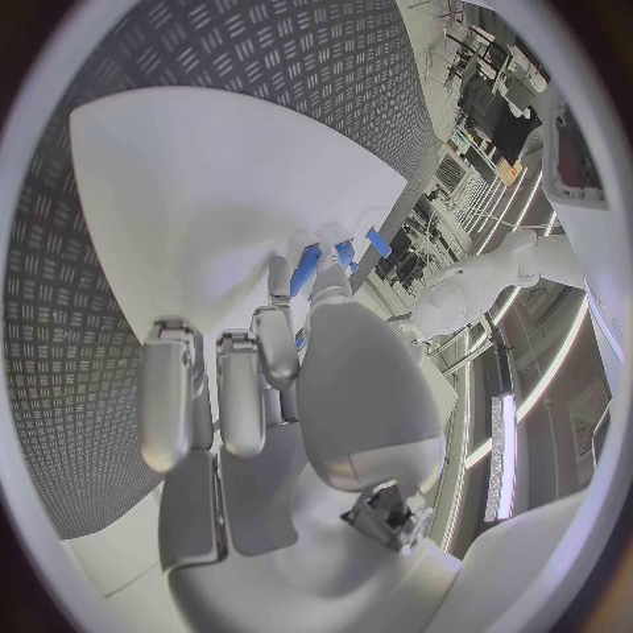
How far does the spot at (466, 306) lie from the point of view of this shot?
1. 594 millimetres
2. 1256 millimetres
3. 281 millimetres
3. 281 millimetres
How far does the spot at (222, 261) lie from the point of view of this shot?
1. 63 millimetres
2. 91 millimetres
2. 91 millimetres
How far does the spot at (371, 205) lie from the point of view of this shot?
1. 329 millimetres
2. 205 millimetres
2. 205 millimetres
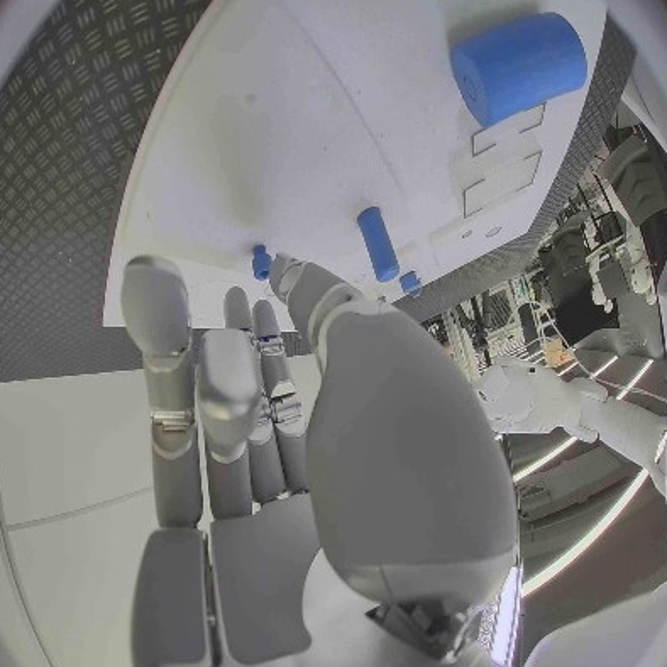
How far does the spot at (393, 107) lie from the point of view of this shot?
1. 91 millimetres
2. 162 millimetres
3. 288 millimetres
1. 91 millimetres
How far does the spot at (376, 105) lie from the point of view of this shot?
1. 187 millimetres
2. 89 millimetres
2. 89 millimetres
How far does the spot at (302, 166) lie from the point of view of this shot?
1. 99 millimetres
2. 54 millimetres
1. 99 millimetres
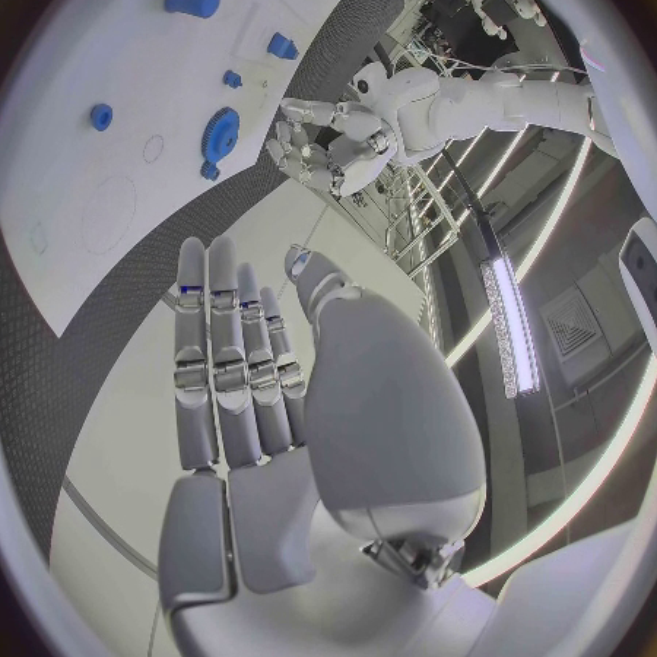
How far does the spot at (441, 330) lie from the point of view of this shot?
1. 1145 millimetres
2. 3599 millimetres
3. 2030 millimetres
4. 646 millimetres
3. 2030 millimetres
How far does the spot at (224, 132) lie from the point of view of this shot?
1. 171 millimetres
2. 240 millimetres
1. 171 millimetres
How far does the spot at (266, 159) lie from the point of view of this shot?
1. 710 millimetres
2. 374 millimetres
2. 374 millimetres
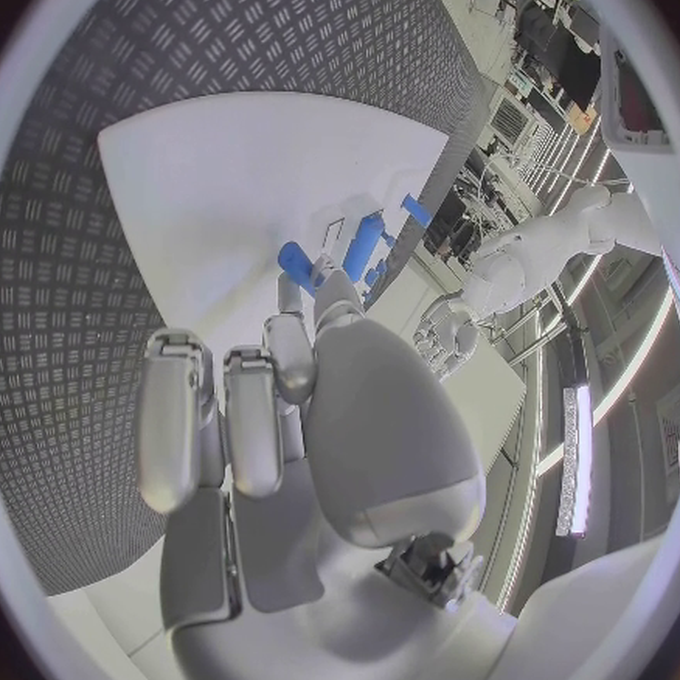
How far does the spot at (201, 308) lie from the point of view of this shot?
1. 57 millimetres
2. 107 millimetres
2. 107 millimetres
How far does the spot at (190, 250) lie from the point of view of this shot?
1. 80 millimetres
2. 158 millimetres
1. 80 millimetres
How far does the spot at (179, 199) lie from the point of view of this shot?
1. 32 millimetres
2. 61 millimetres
2. 61 millimetres
